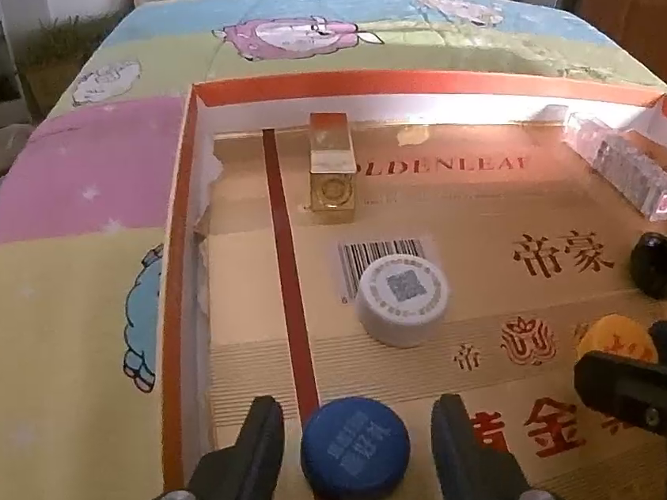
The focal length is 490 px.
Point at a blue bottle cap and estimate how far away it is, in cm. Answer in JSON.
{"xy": [354, 462], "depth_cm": 11.8}
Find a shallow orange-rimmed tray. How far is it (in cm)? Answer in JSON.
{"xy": [181, 245], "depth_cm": 15.5}
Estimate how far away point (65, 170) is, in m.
0.217
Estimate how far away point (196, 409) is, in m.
0.133
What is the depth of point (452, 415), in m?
0.109
